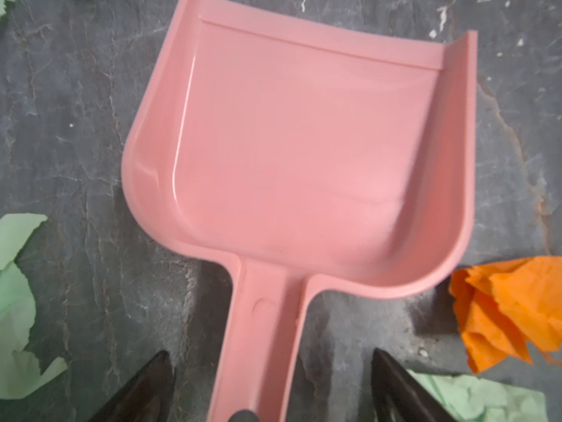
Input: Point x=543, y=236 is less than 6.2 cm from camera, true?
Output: no
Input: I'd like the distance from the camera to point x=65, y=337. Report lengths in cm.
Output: roughly 12.0 cm
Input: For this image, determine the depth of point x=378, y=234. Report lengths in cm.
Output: roughly 12.6 cm
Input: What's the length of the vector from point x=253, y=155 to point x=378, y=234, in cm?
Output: roughly 7.2 cm
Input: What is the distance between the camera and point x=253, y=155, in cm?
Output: roughly 13.0 cm
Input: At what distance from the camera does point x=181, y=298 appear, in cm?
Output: roughly 12.2 cm
